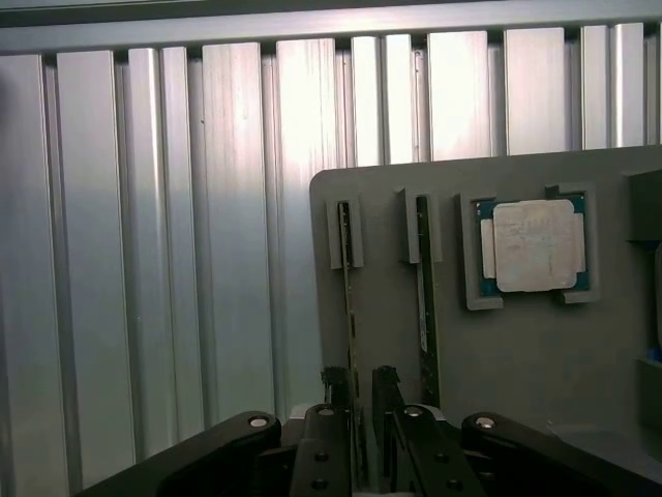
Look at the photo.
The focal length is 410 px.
- width of the square silver processor (inches): 1.6
- est. distance the square silver processor at (533,245) to the gray tray at (517,362) (inches): 2.4
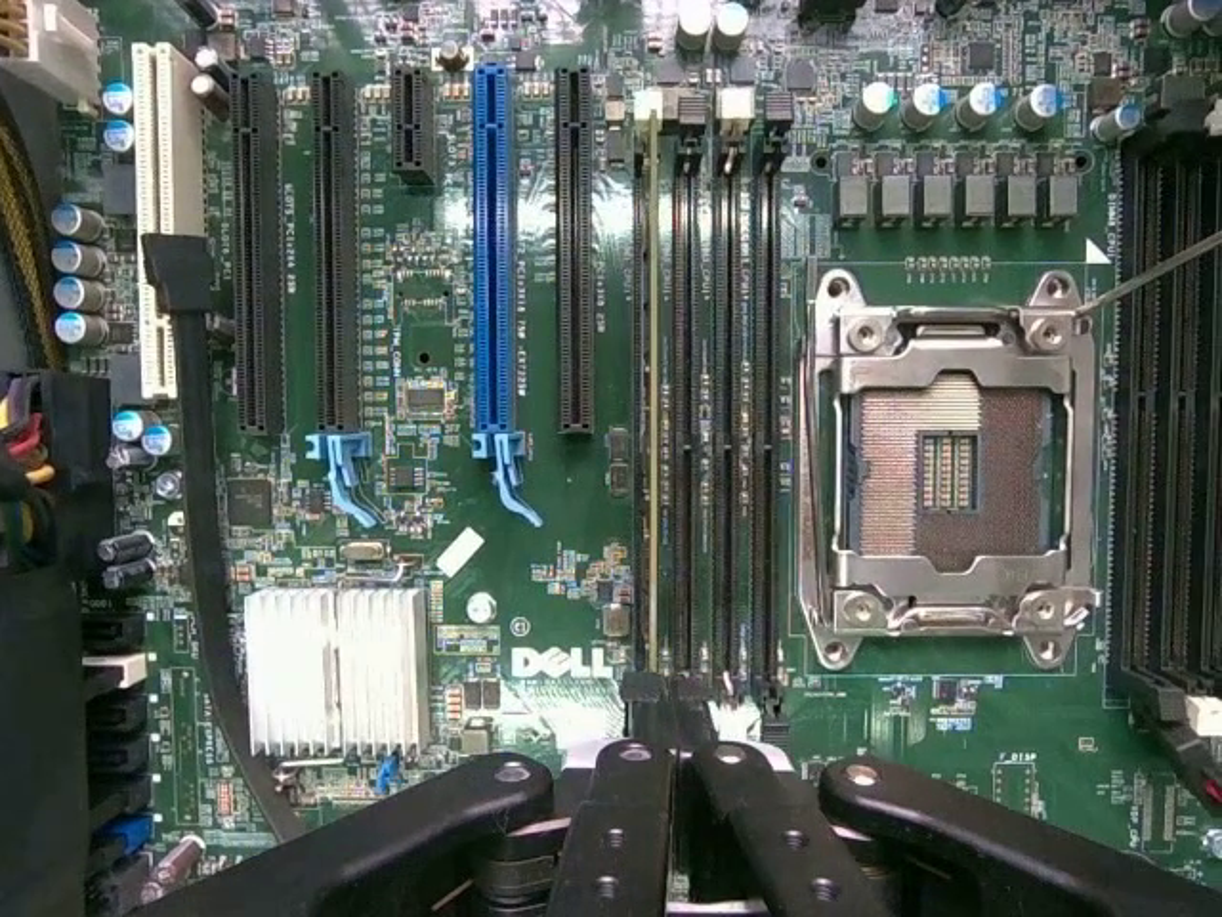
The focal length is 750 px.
- width of the silver heatsink (inches): 1.8
- est. distance the ram stick at (652,383) to the silver heatsink at (337,669) (inches): 4.2
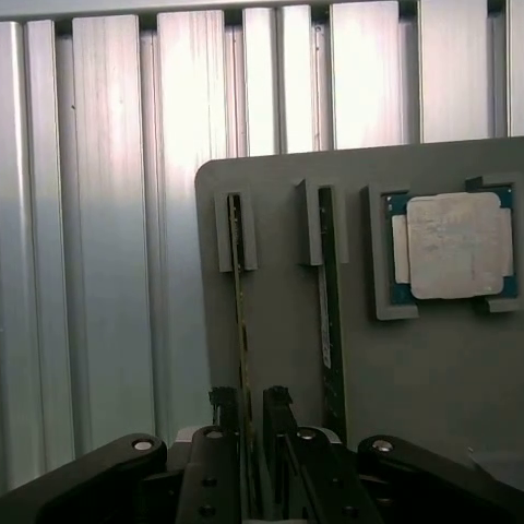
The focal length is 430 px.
- width of the square processor (inches): 1.7
- est. distance the ram at (241,316) to the square processor at (454,246) (inches): 3.6
